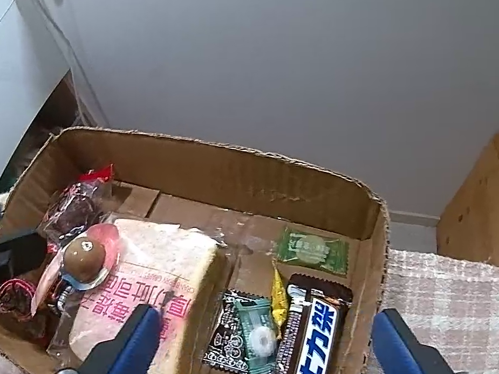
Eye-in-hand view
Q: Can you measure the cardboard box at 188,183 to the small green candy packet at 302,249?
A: about 95 millimetres
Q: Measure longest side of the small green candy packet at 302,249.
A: about 48 millimetres
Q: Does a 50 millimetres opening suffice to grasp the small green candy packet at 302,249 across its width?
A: yes
